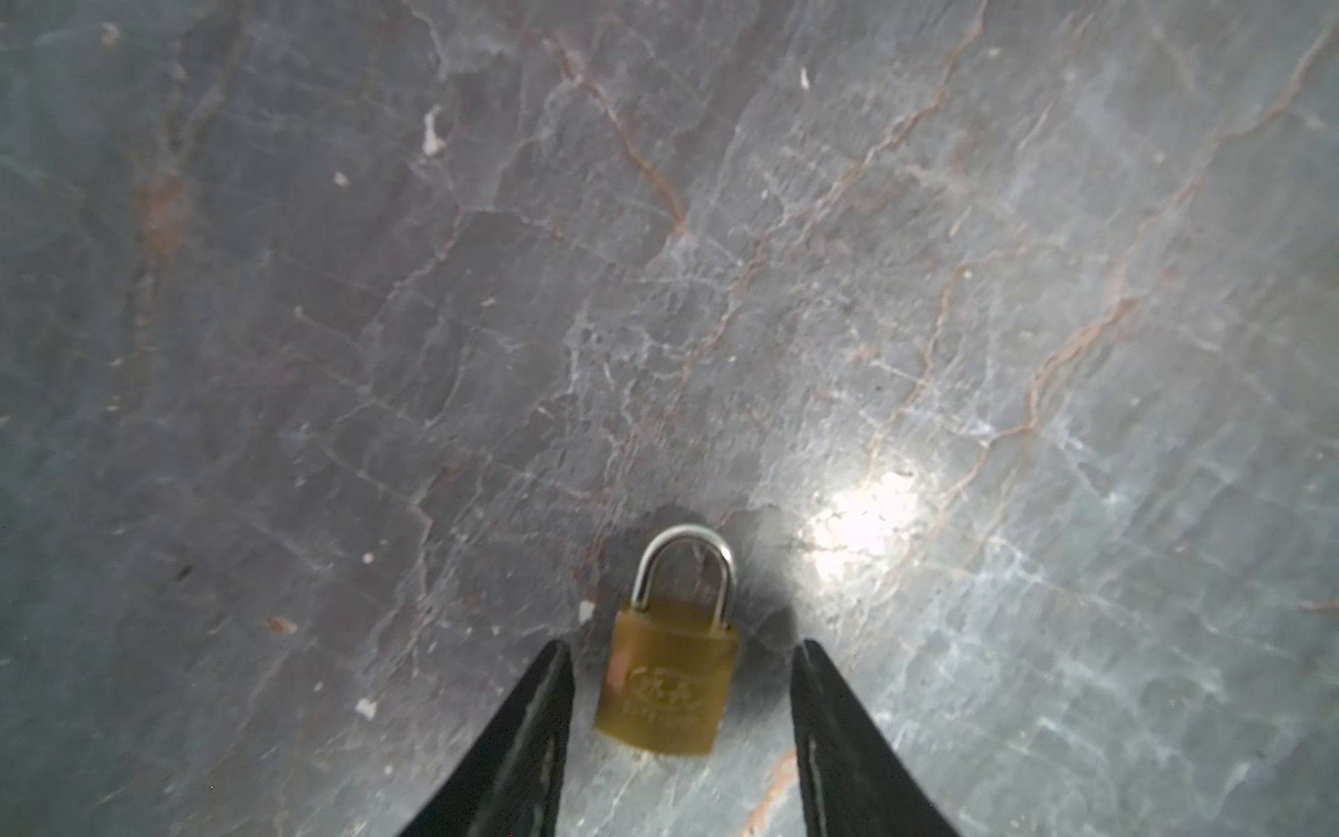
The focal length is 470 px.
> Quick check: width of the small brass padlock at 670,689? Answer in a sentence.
The small brass padlock at 670,689 is roughly 2.5 centimeters across.
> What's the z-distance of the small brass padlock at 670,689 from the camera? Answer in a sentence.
From the viewpoint of this photo, the small brass padlock at 670,689 is 8.8 centimeters away.
